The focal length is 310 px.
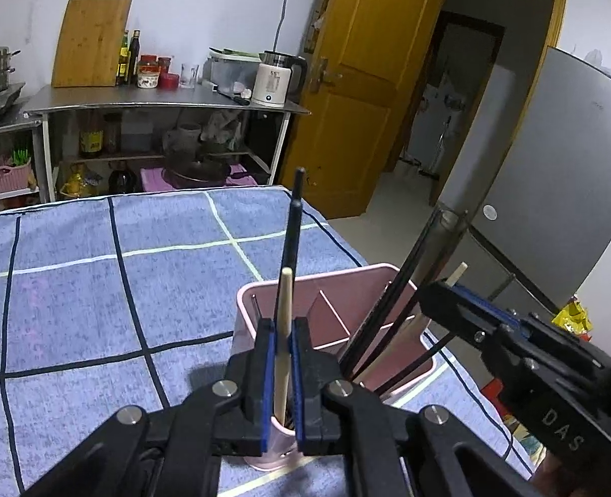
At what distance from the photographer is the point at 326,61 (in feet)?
4.185

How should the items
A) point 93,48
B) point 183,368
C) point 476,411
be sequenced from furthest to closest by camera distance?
point 93,48 > point 476,411 > point 183,368

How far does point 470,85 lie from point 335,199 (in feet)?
7.916

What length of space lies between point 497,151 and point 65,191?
10.175 feet

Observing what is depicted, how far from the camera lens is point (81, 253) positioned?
0.330 m

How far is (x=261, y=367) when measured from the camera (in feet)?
0.290

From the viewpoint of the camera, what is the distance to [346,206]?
2069 millimetres

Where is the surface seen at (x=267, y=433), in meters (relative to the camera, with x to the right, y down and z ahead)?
(-0.009, 0.048, 0.069)

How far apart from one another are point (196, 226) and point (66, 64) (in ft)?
4.011

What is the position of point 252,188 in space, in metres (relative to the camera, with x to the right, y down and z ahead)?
(-0.102, -0.116, 0.586)

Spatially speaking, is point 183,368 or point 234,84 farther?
point 234,84

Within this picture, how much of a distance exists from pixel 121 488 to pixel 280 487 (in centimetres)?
22.6

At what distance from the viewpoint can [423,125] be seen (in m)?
3.350

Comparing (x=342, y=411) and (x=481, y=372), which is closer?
(x=342, y=411)

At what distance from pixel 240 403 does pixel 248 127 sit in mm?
1710

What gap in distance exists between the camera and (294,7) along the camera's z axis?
1319 mm

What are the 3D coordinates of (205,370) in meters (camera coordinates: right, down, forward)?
(-0.096, 0.120, 0.276)

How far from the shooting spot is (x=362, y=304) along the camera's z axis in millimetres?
274

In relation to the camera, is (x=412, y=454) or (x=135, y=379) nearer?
(x=412, y=454)

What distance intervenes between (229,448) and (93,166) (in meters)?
1.573

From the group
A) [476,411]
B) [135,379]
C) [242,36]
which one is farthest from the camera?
[242,36]

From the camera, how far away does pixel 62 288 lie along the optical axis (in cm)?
28.0

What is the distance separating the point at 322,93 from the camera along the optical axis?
1.380m
